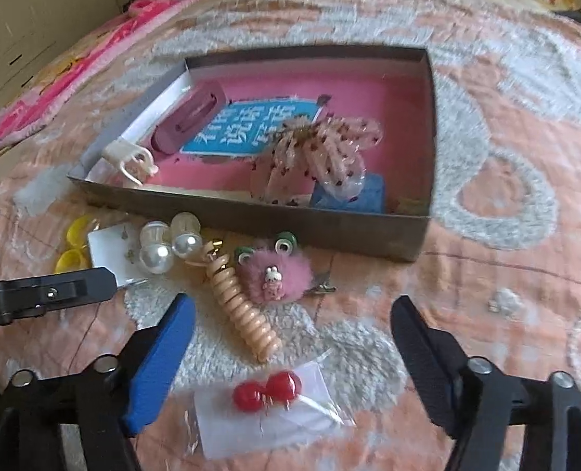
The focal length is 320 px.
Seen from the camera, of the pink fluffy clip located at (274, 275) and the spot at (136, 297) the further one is the spot at (136, 297).
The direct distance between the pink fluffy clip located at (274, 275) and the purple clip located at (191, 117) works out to 7.9 inches.
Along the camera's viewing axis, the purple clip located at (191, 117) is 11.2 inches out.
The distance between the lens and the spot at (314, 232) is 7.2 inches.
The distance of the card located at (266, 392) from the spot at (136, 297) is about 4.7 inches.
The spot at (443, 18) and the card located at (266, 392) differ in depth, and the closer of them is the card located at (266, 392).
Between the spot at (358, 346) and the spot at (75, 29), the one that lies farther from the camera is the spot at (75, 29).
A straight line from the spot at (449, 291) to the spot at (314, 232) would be 3.3 inches long.
